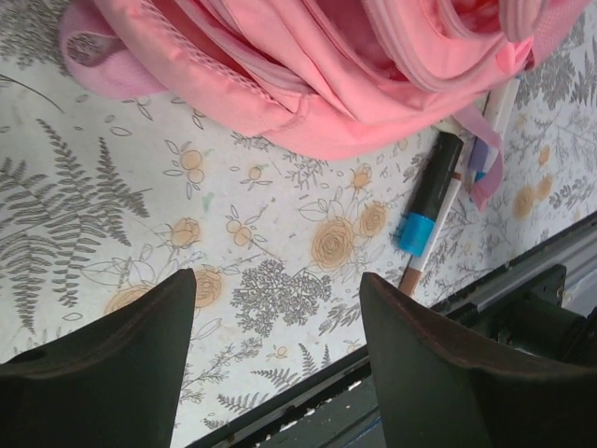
Question: Verify: the surface at x=196, y=358 has smaller depth from the camera than the surface at x=443, y=338. (Y/N)
Answer: N

Question: depth from camera for the surface at x=393, y=102
Use mm.
Answer: 232

Question: So how far away from us is the surface at x=384, y=314 in this picture, in mm?
Answer: 114

Question: is the surface at x=348, y=386 more distant from the lens than the surface at x=498, y=218
(Y/N)
Answer: N

Question: How far would I have to move to get from the surface at x=393, y=102 to the surface at x=348, y=386 in a straight line, in mm?
Answer: 251

Question: Between the surface at x=443, y=338 and the surface at x=384, y=314, what's the distance, in mm?
Answer: 28

